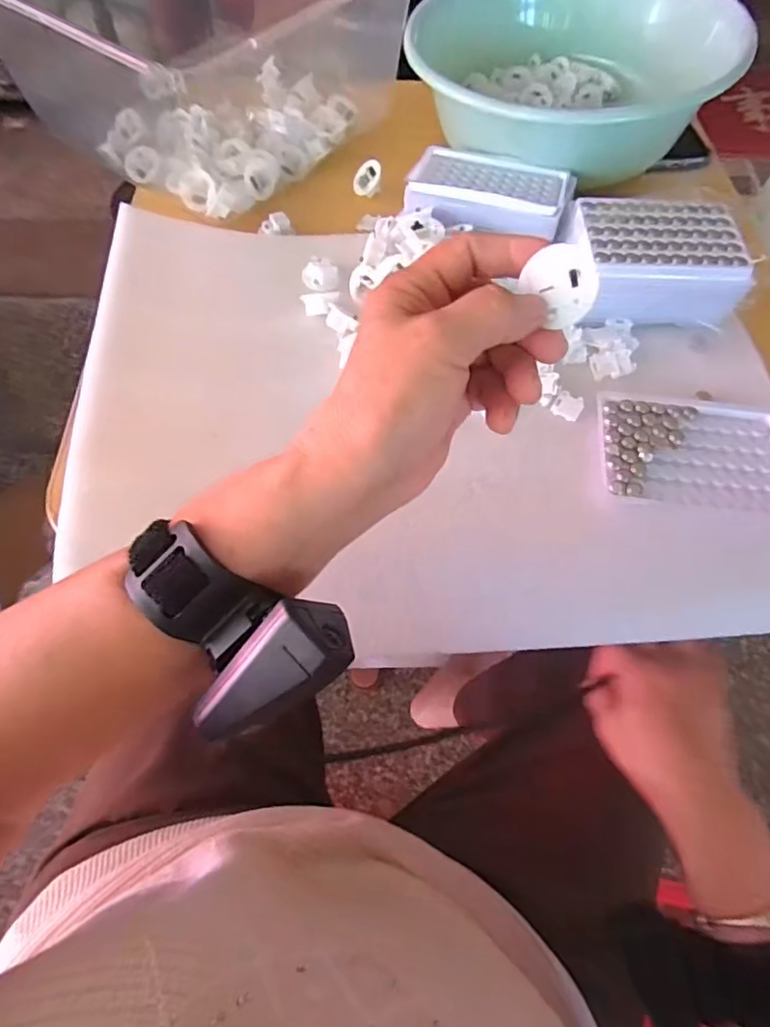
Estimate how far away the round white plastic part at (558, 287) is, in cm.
23.3
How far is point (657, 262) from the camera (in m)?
0.422
